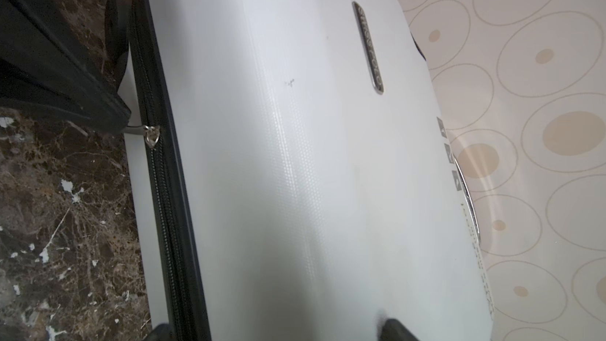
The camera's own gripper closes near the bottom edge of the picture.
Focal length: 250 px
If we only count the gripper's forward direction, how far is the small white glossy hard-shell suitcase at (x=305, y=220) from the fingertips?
10 mm.
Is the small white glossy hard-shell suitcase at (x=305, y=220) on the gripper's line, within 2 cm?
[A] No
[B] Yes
A
